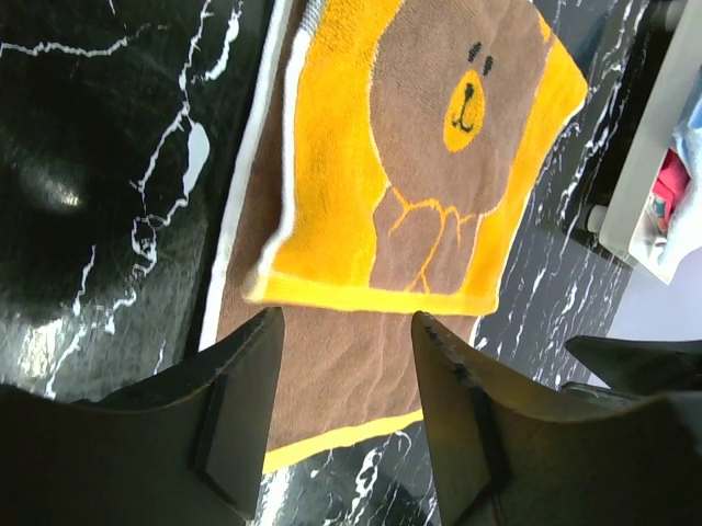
**Question:** Give me the depth of the surface at (200, 309).
**Answer:** The camera sees the surface at (200, 309) at a depth of 18.1 cm.

**Question:** camera distance: the surface at (275, 488) less than the surface at (504, 441)?
**Answer:** no

**Question:** From the camera, how far is the surface at (257, 321)?
**Answer:** Looking through the camera, the surface at (257, 321) is about 12.7 cm away.

**Question:** Going by depth from the camera, is the surface at (410, 487) the nearer one relative to the surface at (335, 241)?
**Answer:** no

**Question:** How far away does the surface at (376, 140) sit from the point where this was shot?
**Answer:** The camera sees the surface at (376, 140) at a depth of 20.8 cm.

